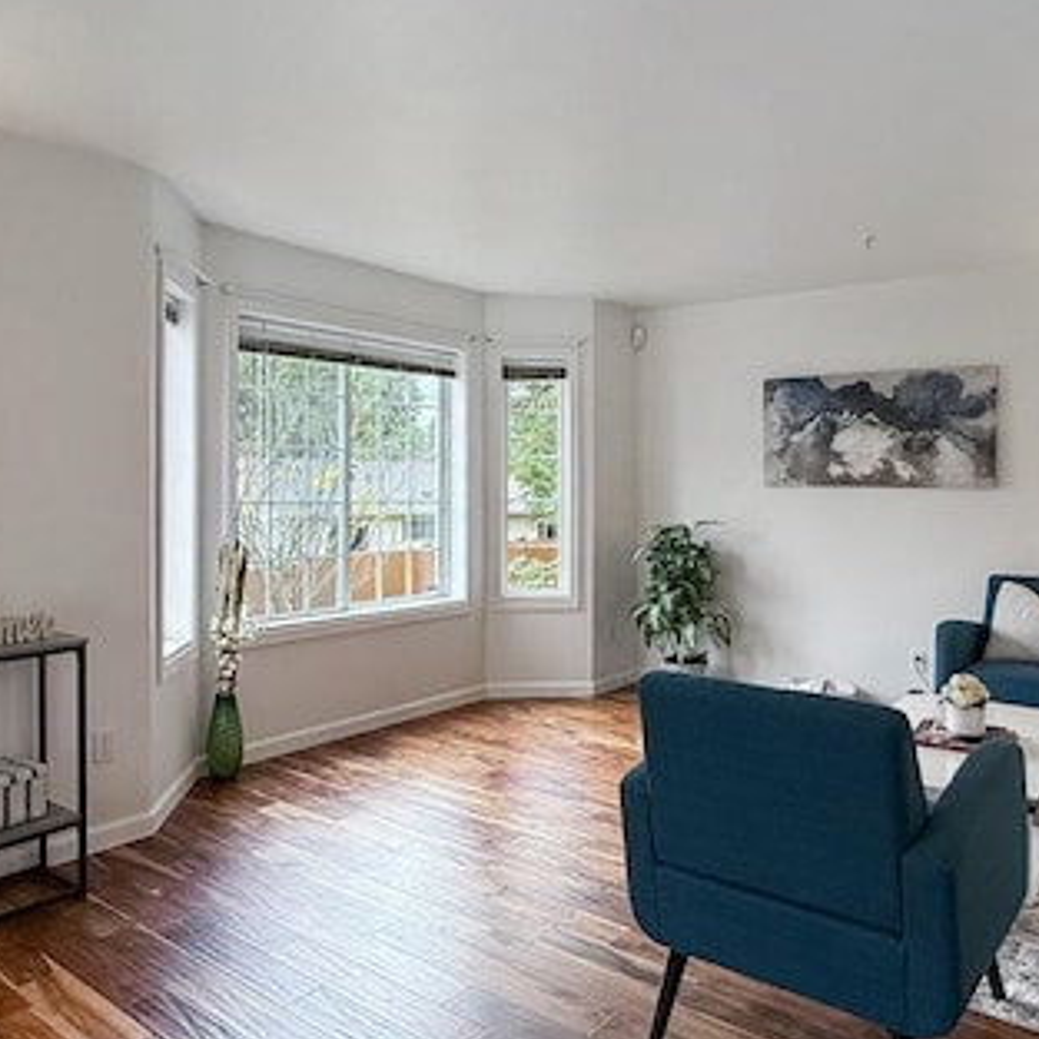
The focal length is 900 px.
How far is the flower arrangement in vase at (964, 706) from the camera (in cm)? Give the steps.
Endpoints: (964, 672), (964, 739)
Actual size ≈ 23.8 cm
Size in pixels = 739 − 672 = 67 px
Depth = focal length × actual size ÷ size in pixels = 900 × 23.8 ÷ 67 = 319.7 cm
